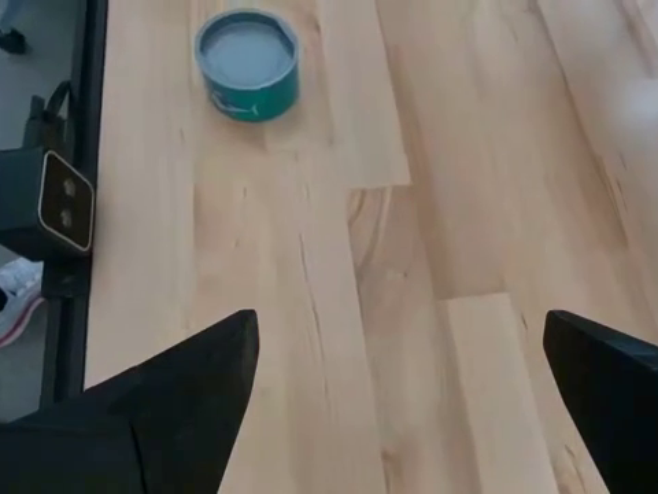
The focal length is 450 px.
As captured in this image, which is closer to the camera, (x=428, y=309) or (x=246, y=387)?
(x=246, y=387)

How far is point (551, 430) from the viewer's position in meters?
0.237

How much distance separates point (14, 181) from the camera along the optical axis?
8.74 inches

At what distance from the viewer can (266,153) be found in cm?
29.5

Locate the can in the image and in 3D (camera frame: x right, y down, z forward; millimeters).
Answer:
[247,63], at (-51, -115, 285)

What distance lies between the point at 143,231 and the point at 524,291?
233 mm

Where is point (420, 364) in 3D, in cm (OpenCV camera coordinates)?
(5.2, 6.6, 24.9)

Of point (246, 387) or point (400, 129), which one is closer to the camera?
point (246, 387)

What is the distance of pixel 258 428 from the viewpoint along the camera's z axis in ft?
0.771

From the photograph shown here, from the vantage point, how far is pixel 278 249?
0.271m

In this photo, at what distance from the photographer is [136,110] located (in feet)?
0.995

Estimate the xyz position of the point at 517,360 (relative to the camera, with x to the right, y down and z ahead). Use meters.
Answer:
(0.110, 0.066, 0.250)

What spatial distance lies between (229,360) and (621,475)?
0.077 meters

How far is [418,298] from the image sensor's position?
26.2 cm

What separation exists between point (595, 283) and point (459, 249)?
0.090 m

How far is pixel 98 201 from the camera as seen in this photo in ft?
0.917

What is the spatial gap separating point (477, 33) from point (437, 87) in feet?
0.215

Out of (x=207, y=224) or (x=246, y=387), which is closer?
(x=246, y=387)
